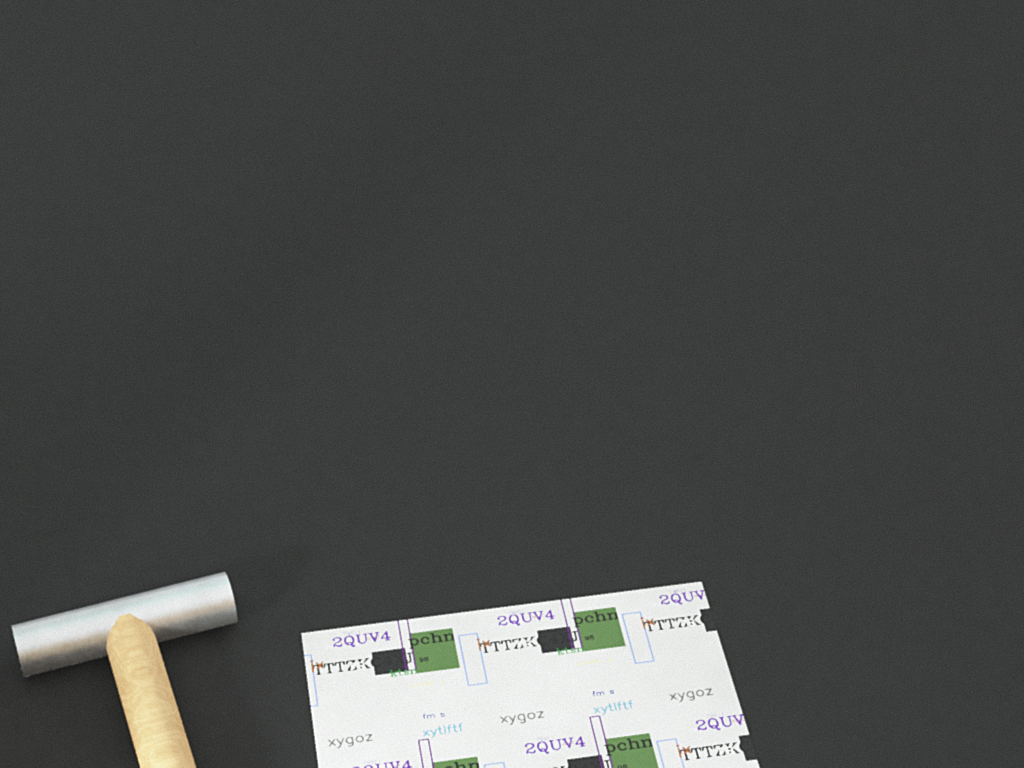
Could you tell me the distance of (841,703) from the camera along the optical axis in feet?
3.719

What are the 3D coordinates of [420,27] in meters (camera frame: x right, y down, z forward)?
(-0.064, -0.250, 1.599)

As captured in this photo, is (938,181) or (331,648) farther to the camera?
(938,181)

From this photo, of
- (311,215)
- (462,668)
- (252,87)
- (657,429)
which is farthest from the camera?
(252,87)

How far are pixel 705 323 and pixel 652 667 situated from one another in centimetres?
27.3

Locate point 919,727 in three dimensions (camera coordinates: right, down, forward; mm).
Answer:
(200, 169, 1122)

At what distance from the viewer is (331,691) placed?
3.750 feet

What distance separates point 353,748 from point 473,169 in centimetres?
48.0

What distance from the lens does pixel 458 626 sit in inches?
46.25

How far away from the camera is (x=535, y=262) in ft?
4.592

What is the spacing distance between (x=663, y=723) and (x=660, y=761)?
24 mm

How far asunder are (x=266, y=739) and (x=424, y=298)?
347 mm

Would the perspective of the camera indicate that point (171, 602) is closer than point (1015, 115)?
Yes

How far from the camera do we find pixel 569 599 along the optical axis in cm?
118.8

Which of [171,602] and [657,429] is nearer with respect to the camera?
[171,602]

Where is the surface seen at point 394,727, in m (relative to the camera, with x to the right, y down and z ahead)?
(-0.058, 0.169, 1.125)

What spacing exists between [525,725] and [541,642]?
55 millimetres

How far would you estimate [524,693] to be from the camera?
1.140 m

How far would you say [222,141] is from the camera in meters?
1.499

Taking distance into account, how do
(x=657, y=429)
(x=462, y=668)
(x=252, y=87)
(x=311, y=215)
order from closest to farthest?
(x=462, y=668), (x=657, y=429), (x=311, y=215), (x=252, y=87)

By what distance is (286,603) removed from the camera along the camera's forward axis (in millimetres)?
1189

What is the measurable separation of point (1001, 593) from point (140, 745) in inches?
17.61

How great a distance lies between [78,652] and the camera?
114.4 cm
